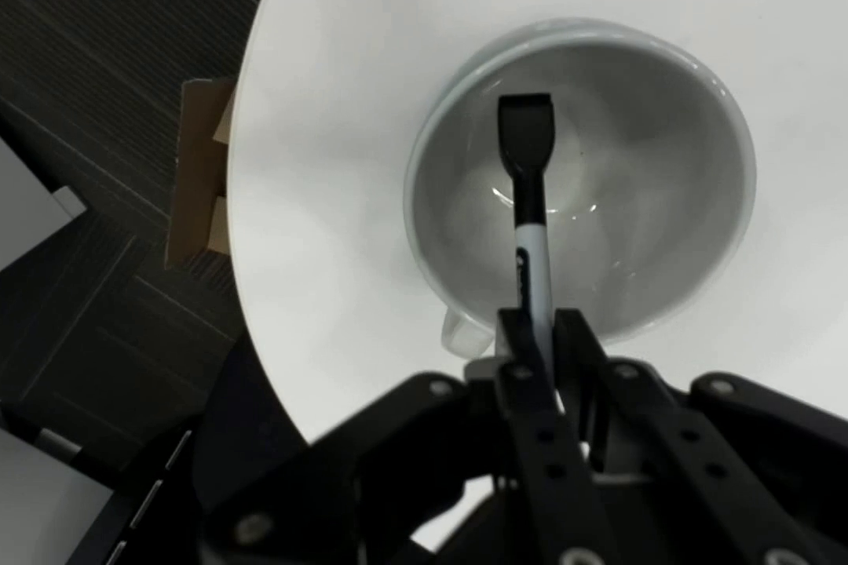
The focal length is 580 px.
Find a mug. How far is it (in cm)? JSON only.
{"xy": [650, 175], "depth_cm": 25.9}
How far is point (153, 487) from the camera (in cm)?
124.3
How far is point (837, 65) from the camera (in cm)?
25.4
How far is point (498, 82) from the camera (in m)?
0.247
